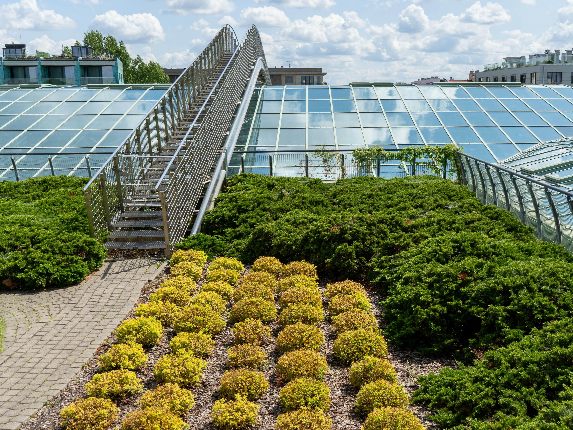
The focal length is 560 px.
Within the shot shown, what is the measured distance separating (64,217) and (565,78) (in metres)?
63.4

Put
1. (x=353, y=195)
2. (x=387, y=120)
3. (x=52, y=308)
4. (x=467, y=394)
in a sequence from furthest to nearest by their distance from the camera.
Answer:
1. (x=387, y=120)
2. (x=353, y=195)
3. (x=52, y=308)
4. (x=467, y=394)

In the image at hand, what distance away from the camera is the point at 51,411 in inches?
260

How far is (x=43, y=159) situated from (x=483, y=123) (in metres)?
17.3

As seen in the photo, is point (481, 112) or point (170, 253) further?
point (481, 112)

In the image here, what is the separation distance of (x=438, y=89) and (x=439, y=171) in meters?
8.98

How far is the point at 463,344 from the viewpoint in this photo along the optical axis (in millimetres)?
7579

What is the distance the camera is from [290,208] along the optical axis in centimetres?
1472

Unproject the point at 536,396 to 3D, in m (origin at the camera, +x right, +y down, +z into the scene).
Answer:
(2.39, 1.74, 5.13)

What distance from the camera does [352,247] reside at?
36.1 feet

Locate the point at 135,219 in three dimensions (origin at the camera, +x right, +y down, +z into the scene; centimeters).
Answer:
(-366, 12, 1413)

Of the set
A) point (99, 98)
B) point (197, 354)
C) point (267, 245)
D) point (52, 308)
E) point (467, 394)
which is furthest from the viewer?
point (99, 98)

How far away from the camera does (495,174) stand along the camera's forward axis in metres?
14.2

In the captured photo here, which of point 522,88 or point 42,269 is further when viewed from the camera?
point 522,88

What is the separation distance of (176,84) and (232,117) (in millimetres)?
3891

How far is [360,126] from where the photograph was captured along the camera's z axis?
914 inches

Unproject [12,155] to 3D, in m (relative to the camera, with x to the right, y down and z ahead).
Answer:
(-9.92, -2.16, 21.63)

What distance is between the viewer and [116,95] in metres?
28.0

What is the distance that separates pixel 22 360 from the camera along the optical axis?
8026mm

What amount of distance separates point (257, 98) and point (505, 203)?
16.6 m

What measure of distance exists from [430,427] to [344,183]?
11910 mm

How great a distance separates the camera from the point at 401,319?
8.08 meters

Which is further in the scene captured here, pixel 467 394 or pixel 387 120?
pixel 387 120
